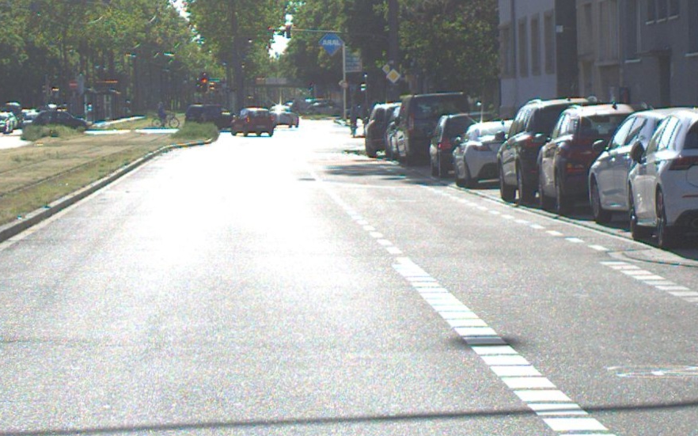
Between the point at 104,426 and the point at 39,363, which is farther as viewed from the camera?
the point at 39,363

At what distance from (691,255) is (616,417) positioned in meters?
13.6

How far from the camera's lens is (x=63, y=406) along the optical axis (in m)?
13.8

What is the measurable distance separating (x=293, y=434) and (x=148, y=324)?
6.60m

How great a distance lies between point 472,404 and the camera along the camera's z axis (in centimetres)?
1389

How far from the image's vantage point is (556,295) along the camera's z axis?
21.4 metres

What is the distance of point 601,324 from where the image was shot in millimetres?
18850

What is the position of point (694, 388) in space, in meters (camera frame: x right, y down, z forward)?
(1.85, 0.91, 14.65)

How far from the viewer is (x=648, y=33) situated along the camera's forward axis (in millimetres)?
61278

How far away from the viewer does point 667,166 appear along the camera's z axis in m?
29.6

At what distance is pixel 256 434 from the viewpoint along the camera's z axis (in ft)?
41.5

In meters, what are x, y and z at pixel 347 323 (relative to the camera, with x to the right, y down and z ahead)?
(-0.01, 0.73, 18.98)

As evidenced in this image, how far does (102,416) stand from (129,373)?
2463 mm

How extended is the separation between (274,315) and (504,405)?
6123 mm

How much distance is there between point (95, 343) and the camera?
58.1 feet

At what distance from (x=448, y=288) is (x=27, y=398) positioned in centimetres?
854

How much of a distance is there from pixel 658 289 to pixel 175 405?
9.16m

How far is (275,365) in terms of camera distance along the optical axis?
52.5ft

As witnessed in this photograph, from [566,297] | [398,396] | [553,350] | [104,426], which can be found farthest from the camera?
[566,297]

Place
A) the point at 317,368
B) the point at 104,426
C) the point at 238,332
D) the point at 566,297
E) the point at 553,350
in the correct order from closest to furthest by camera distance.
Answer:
the point at 104,426
the point at 317,368
the point at 553,350
the point at 238,332
the point at 566,297

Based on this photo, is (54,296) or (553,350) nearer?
(553,350)

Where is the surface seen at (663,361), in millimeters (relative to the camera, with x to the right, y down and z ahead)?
(1896, 855, 16458)

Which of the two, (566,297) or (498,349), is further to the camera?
(566,297)
